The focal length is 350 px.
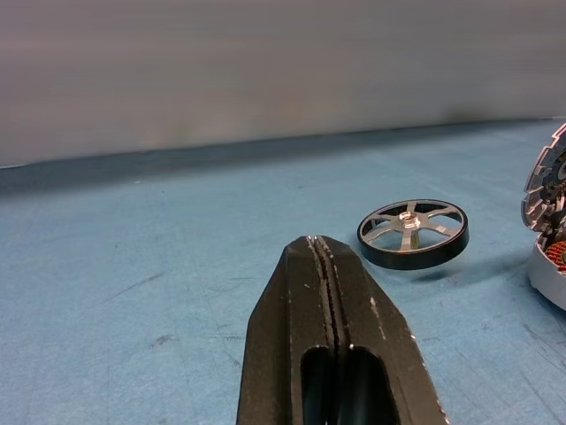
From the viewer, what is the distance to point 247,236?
316 millimetres

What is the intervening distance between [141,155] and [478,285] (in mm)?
481

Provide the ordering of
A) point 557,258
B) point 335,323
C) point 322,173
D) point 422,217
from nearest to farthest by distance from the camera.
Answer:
point 335,323 < point 557,258 < point 422,217 < point 322,173

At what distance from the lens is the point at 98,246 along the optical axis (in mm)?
303

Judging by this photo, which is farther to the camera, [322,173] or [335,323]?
[322,173]

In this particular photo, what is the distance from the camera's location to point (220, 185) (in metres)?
0.427

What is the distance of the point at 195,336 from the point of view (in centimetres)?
20.8

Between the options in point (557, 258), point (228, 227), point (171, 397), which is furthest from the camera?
point (228, 227)

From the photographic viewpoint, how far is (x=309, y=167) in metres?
0.479

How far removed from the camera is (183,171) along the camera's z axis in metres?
0.473

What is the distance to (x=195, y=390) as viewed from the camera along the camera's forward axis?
176 mm

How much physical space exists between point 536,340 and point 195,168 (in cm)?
41.0

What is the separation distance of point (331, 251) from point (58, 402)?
0.559 feet

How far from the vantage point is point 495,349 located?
0.199 m

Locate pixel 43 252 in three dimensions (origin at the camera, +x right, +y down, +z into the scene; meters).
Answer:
(-0.205, 0.033, 0.295)

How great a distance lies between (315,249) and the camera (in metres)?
0.089

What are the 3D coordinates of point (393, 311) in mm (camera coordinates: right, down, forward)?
(22, 19, 70)

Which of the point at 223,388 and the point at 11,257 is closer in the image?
the point at 223,388

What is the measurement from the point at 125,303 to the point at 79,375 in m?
0.058

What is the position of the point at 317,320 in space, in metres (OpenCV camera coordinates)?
(0.007, 0.020, 0.067)

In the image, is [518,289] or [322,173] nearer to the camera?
[518,289]

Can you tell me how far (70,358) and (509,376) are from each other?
241 mm

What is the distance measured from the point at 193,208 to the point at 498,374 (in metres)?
0.295
